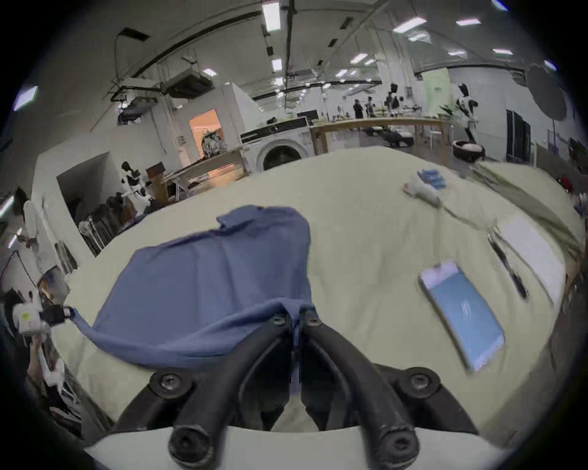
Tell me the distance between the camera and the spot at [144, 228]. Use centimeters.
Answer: 75.5 centimetres.
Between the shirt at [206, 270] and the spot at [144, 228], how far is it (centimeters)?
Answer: Straight line: 80.8 centimetres.
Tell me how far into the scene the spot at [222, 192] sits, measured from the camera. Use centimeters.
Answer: 83.1 centimetres or so.
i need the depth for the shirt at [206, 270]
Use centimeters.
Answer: That's 32.3 centimetres.
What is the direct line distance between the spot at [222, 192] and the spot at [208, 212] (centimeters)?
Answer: About 24.3 centimetres apart.
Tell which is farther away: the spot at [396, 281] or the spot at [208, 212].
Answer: The spot at [208, 212], it's more distant.
